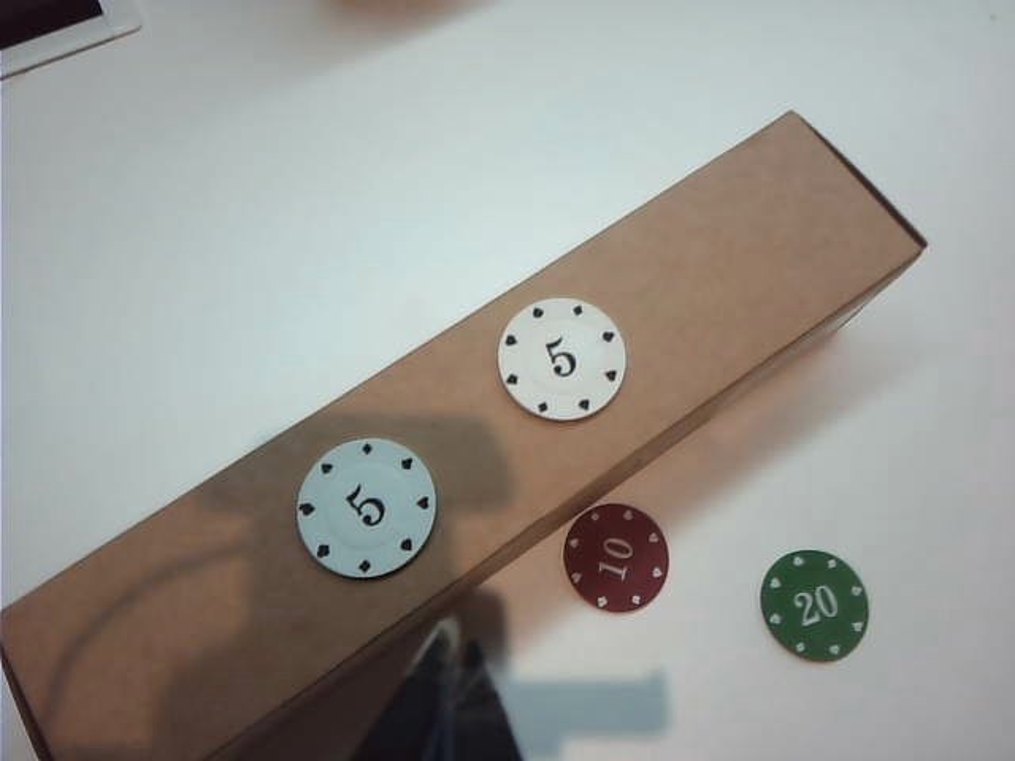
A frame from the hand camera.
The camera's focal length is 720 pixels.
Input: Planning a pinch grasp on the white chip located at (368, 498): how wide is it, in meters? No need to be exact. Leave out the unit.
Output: 0.04
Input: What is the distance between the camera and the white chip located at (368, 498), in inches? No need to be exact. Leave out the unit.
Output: 8
